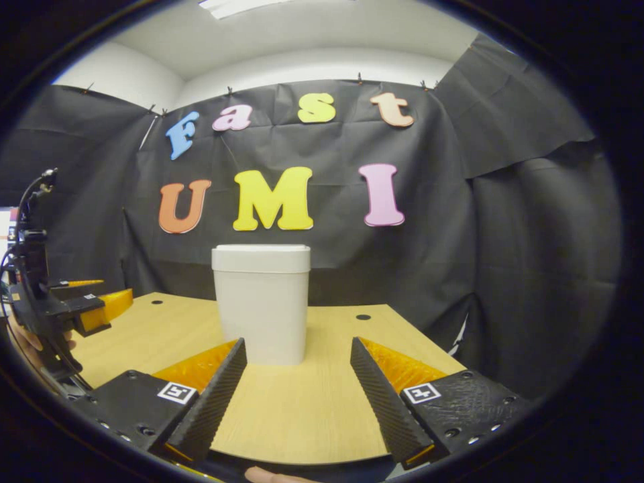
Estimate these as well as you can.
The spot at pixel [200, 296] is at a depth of 84.6 cm.
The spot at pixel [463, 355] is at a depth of 71.7 cm.
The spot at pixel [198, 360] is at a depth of 9.4 cm.
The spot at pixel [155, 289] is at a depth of 84.3 cm.
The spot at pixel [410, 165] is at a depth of 81.1 cm.
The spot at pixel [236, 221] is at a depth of 87.0 cm.
